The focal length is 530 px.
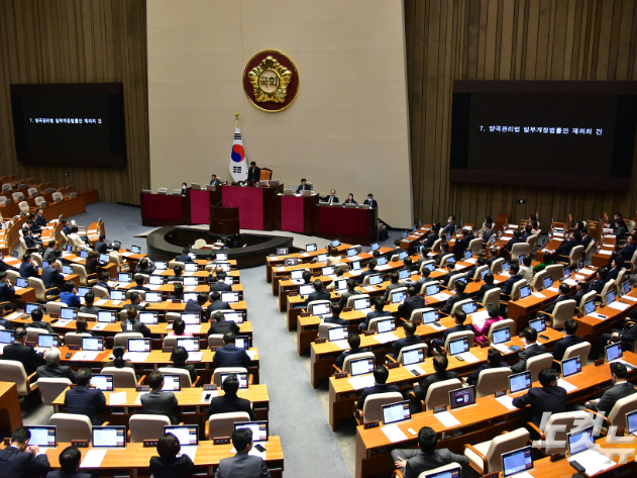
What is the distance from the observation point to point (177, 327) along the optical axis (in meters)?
7.28

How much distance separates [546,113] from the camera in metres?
15.1

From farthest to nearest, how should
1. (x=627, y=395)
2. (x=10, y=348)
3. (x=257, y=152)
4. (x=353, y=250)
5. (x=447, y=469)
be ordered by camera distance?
(x=257, y=152) > (x=353, y=250) > (x=10, y=348) > (x=627, y=395) > (x=447, y=469)

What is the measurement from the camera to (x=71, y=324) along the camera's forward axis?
8092mm

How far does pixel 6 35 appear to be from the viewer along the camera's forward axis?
840 inches

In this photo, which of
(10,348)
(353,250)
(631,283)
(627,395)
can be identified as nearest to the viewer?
(627,395)

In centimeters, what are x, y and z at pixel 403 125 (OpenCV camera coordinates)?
(261, -347, 1623)

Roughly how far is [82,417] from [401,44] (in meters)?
13.8

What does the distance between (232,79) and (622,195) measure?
12.6 metres

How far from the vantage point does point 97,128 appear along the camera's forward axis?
20.3 m

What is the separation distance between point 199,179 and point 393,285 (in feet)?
37.3

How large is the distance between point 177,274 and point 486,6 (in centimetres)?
1195

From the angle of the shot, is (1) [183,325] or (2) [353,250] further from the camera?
(2) [353,250]

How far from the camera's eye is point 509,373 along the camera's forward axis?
600 cm

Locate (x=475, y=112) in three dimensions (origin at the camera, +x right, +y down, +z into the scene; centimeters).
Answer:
(472, -378, 1579)

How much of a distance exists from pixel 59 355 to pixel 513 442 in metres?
5.04

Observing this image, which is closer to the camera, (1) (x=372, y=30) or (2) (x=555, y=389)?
(2) (x=555, y=389)

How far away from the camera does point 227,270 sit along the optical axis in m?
11.4

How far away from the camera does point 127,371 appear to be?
6085mm

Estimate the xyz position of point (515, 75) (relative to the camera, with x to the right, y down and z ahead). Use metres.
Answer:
(5.84, -4.85, 15.58)

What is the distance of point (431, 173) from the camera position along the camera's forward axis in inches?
675

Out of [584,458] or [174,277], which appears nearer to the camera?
[584,458]

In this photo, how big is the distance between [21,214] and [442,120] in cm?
1326
